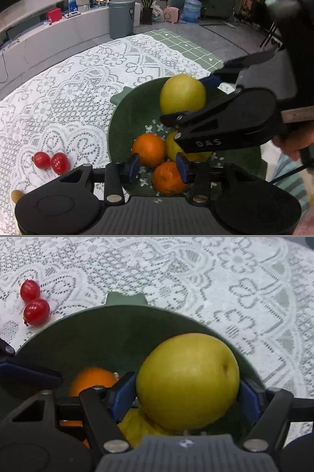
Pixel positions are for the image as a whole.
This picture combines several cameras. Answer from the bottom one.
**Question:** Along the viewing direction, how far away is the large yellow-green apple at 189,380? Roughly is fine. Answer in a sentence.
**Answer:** The distance between the lens and the large yellow-green apple at 189,380 is 0.11 m.

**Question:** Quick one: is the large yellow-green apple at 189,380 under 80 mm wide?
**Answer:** Yes

